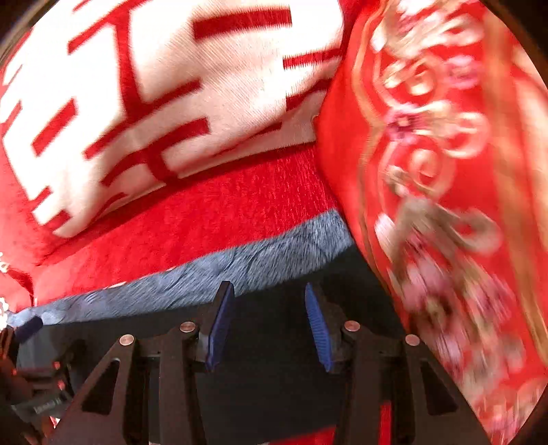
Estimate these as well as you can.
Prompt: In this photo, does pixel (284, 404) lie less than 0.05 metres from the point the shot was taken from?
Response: no

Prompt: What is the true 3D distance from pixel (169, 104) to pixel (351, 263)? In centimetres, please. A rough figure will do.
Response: About 17 centimetres, straight-line.

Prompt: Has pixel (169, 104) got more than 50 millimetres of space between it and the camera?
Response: yes

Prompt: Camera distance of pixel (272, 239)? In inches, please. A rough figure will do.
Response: Close to 6 inches.

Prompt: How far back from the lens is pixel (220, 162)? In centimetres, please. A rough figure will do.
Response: Approximately 19 centimetres.

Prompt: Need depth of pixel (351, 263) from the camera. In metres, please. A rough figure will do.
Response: I'd estimate 0.14 metres.

